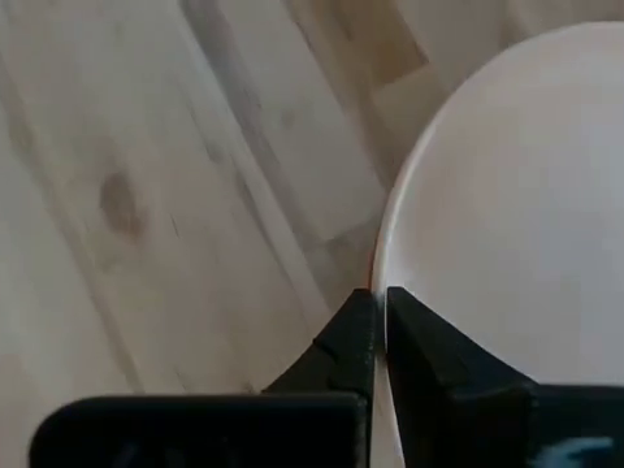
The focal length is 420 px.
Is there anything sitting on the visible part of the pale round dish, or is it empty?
The visible part of the dish is empty.
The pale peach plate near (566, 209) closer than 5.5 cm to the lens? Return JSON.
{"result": false}
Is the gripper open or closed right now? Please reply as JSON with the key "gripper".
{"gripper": "closed"}
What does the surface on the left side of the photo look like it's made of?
It looks like wood, with visible grain and a knot.
